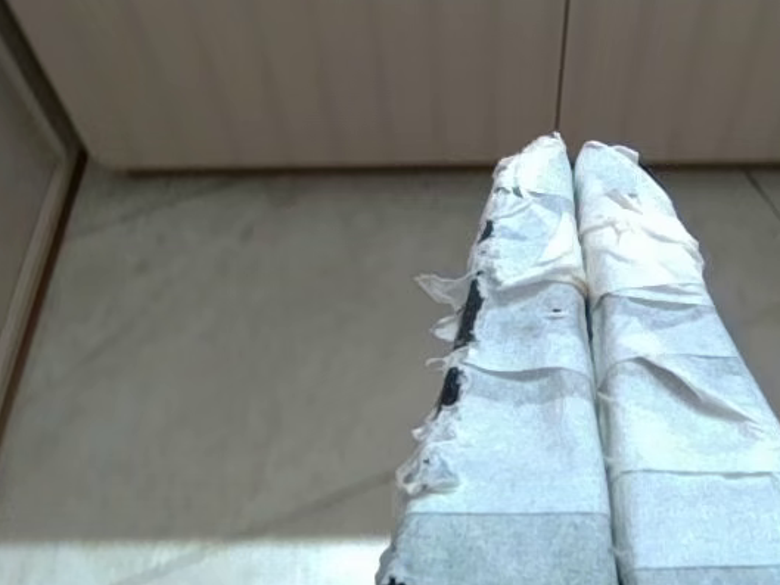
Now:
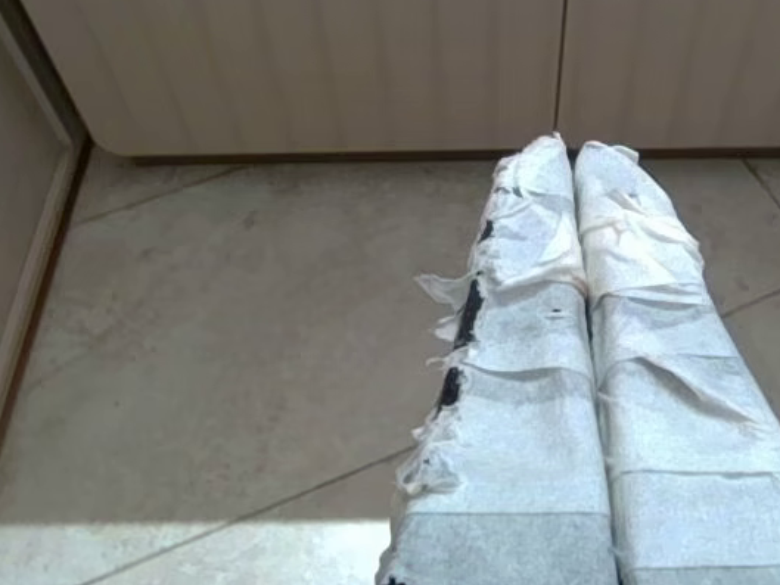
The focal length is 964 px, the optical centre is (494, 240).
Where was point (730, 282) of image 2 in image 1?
[733, 295]
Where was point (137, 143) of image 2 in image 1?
[133, 155]
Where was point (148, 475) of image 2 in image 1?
[142, 493]
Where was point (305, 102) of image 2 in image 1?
[303, 114]
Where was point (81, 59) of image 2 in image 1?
[76, 71]
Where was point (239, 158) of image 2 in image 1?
[236, 169]
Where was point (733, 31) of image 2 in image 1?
[736, 45]
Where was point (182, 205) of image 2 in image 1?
[178, 217]
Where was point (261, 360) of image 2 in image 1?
[258, 376]
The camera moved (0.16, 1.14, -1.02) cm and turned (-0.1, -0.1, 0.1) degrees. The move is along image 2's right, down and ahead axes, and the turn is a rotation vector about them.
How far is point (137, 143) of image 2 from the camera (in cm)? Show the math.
Same point in image 1: (133, 155)
Lens distortion: small
Without the rotation = (133, 155) rotated by (0.1, 0.1, -0.1) degrees = (135, 154)
Parallax in y = 154 - 143 = 11 px
Pixels from centre = 154 - 240 = -86 px
Depth = (focal length × move down - pixels from centre × move ahead) / parallax = (964 × 1.14 - (-86) × (-1.02)) / 11 = (1098.96 - 87.72) / 11 = 1011.24 / 11 = 91.9 cm
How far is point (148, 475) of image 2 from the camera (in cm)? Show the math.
Same point in image 1: (142, 493)
Lens distortion: small
Without the rotation = (142, 493) rotated by (0.1, 0.1, -0.1) degrees = (145, 492)
Parallax in y = 492 - 475 = 17 px
Pixels from centre = 492 - 240 = 252 px
Depth = (focal length × move down - pixels from centre × move ahead) / parallax = (964 × 1.14 - 252 × (-1.02)) / 17 = (1098.96 - (-257.04)) / 17 = 1356 / 17 = 79.8 cm
